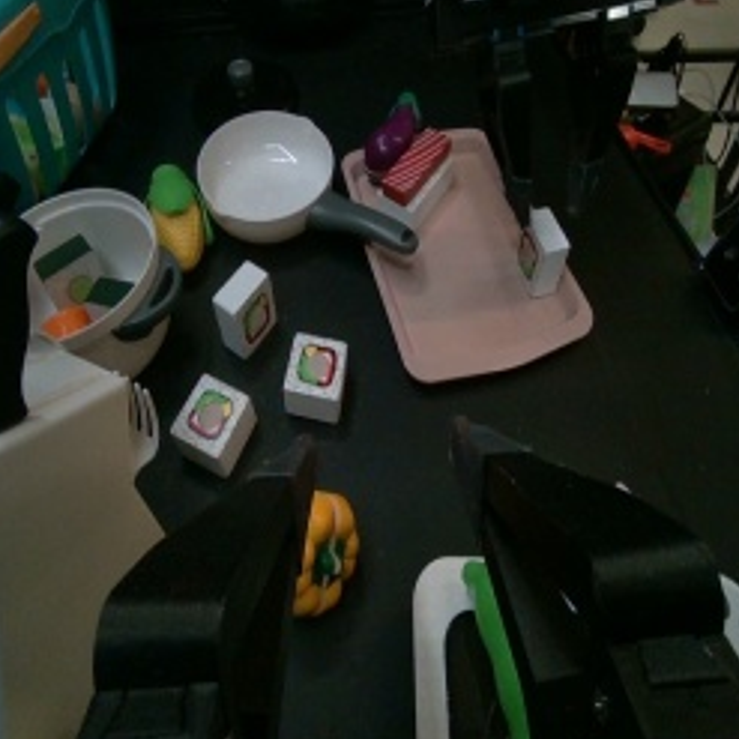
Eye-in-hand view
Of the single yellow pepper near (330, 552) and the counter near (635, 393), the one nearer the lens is the single yellow pepper.
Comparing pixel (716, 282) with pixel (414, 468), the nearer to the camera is pixel (414, 468).
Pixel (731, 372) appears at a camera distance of 37.5cm.
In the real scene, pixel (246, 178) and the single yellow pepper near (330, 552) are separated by 32.7cm, point to point.
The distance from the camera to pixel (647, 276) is 42.9cm.
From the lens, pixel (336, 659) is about 27.9cm away.
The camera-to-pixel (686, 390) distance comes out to 36.8cm.
